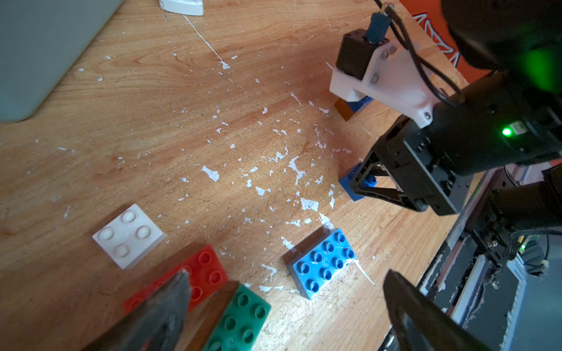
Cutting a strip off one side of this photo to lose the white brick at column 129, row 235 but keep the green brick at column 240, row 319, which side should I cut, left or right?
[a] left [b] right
a
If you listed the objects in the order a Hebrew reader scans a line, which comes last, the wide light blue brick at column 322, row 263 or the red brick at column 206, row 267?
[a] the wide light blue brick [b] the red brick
b
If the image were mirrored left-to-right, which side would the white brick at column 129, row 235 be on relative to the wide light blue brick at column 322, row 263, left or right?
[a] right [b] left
a
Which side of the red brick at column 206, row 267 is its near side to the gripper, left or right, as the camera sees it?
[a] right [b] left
a
